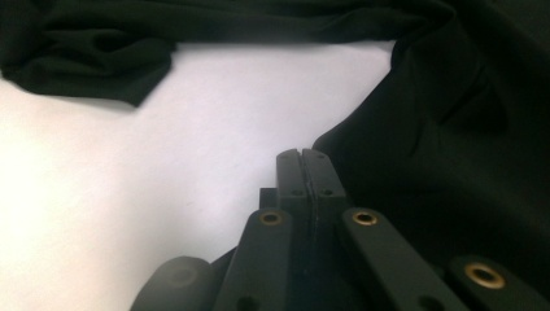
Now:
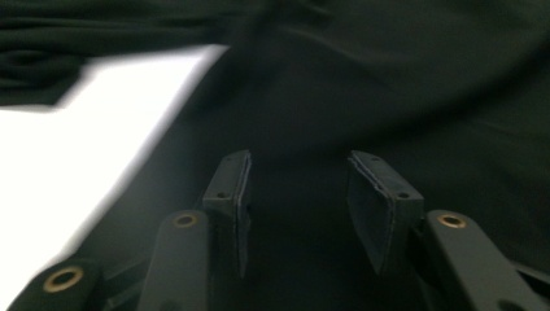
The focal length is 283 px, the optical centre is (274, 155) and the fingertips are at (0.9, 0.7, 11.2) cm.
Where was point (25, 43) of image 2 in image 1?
[103, 19]
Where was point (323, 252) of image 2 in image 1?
out of view
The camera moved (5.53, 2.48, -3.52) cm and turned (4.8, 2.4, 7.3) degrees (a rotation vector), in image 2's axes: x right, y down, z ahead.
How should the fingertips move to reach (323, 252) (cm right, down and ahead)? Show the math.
Same point in image 1: out of view, so can't triangulate
Estimated depth ≈ 10.8 cm
Right of the camera = (x − centre x) × depth / focal length = (323 − 274) × 10.8 / 283 = 1.9 cm
Down from the camera = (y − centre y) × depth / focal length = (252 − 155) × 10.8 / 283 = 3.7 cm
From the fingertips = (right, down, depth) − fingertips = (1.9, 3.7, 10.8) − (0.9, 0.7, 11.2) = (1.0, 3.0, -0.4) cm
Between the fingers? no
